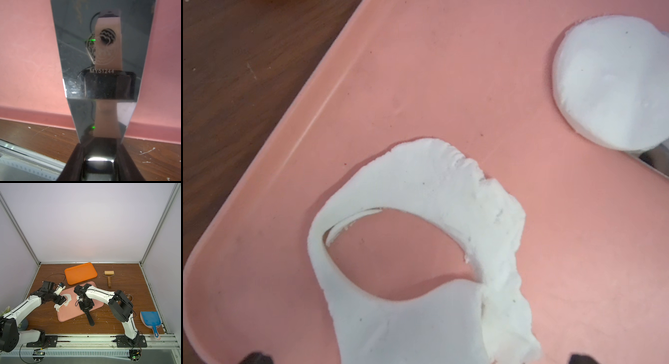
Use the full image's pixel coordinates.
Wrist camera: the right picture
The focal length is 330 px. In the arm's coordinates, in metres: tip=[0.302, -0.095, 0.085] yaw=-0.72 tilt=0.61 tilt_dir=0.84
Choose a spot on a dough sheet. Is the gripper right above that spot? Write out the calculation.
Dough sheet: pixel (401, 178)
Where the gripper would land: (413, 285)
Gap right in the image ≈ -0.006 m
Gap up in the image ≈ 0.046 m
Image right, in the arm's axes = (cos(yaw), sin(yaw)) = (cos(-0.72), sin(-0.72)) = (0.752, -0.659)
Image up, in the arm's axes = (-sin(yaw), cos(yaw)) = (0.659, 0.752)
Move = gap right * image right + gap up * image up = -0.006 * (0.752, -0.659) + 0.046 * (0.659, 0.752) = (0.026, 0.039) m
Target = tip + move = (0.302, -0.095) + (0.026, 0.039) = (0.328, -0.056) m
Distance to move = sqrt(0.026^2 + 0.039^2) = 0.047 m
Lined up (within 0.02 m)? 0.047 >= 0.02, so no
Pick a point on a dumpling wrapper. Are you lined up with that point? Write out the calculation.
Dumpling wrapper: pixel (619, 83)
Where the gripper would land: (413, 285)
Gap right in the image ≈ 0.099 m
Gap up in the image ≈ 0.090 m
Image right, in the arm's axes = (cos(yaw), sin(yaw)) = (cos(-0.72), sin(-0.72)) = (0.752, -0.659)
Image up, in the arm's axes = (-sin(yaw), cos(yaw)) = (0.659, 0.752)
Move = gap right * image right + gap up * image up = 0.099 * (0.752, -0.659) + 0.090 * (0.659, 0.752) = (0.134, 0.002) m
Target = tip + move = (0.302, -0.095) + (0.134, 0.002) = (0.436, -0.093) m
Distance to move = sqrt(0.134^2 + 0.002^2) = 0.134 m
Lined up (within 0.02 m)? 0.134 >= 0.02, so no
